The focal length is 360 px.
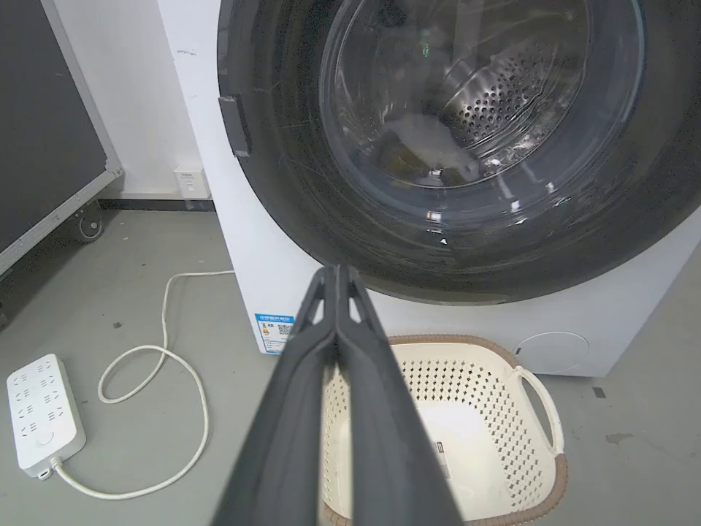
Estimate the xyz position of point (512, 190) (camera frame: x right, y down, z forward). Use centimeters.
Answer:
(19.8, -8.9, 43.9)

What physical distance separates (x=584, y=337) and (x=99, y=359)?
0.909 meters

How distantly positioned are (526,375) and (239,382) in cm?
49.0

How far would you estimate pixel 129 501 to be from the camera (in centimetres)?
52.4

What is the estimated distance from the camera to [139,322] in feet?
2.640

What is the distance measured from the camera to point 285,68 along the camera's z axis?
343 mm

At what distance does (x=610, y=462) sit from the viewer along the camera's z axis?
1.768 feet

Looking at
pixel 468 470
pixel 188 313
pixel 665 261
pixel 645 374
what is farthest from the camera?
pixel 188 313

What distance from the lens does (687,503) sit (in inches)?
19.18

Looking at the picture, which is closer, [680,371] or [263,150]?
[263,150]

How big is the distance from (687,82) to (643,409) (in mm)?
545

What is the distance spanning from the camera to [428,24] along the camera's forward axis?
34.5cm

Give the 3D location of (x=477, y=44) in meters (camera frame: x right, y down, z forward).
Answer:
(0.128, -0.222, 0.355)

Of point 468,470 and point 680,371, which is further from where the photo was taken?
point 680,371

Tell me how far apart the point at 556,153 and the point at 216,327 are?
2.302 ft

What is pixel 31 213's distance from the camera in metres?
0.808

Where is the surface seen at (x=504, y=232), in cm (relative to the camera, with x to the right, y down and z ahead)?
(18.1, -3.6, 42.2)

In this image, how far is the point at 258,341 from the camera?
25.91 inches

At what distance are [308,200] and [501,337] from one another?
37.9cm

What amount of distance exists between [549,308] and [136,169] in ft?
3.907

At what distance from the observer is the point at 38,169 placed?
0.816m

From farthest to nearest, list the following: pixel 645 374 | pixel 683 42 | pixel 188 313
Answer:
pixel 188 313
pixel 645 374
pixel 683 42

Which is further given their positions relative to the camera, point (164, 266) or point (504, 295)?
point (164, 266)
